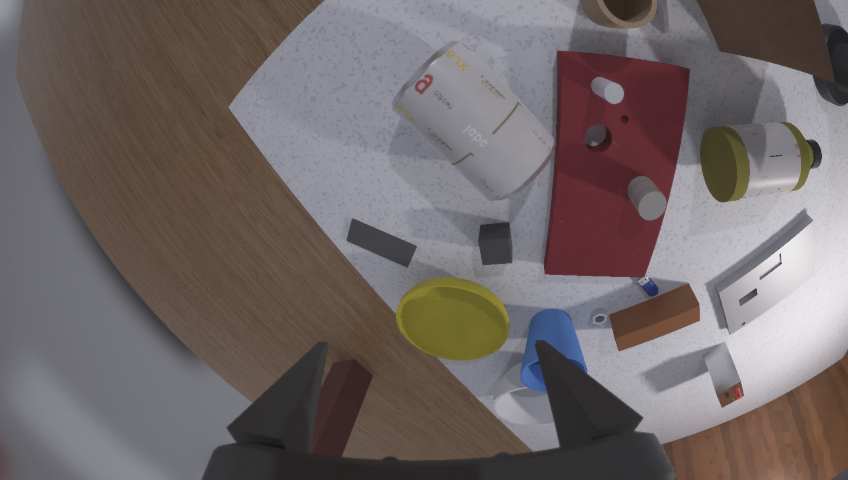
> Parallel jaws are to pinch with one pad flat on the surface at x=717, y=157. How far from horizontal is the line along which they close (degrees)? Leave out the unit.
0
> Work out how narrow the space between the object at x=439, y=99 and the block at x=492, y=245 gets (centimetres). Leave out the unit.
5.1
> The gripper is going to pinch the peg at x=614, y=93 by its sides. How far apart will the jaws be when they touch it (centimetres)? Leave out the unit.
1.5
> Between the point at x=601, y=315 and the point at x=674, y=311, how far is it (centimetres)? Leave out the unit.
9.3
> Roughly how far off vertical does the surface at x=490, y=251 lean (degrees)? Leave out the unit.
90
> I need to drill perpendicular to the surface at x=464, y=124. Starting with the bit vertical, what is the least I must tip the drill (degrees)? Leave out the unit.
3
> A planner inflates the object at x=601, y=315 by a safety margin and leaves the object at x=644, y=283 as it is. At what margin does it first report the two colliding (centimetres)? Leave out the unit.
5.4
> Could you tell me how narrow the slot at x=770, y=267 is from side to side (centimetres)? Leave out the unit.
2.2
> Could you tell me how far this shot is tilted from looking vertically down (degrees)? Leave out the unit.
37
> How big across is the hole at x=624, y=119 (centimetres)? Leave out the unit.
0.7
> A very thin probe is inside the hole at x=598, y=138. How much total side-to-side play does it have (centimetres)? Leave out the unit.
2.5
